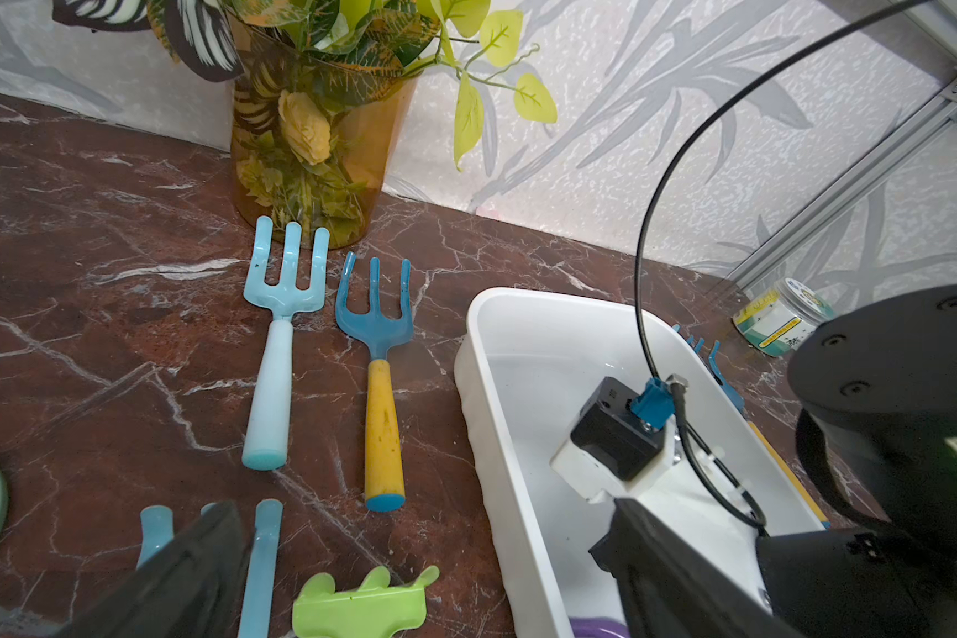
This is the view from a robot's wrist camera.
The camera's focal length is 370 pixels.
Measured at the fingertips, my distance to the blue fork at (284, 298) is 9.9 inches.
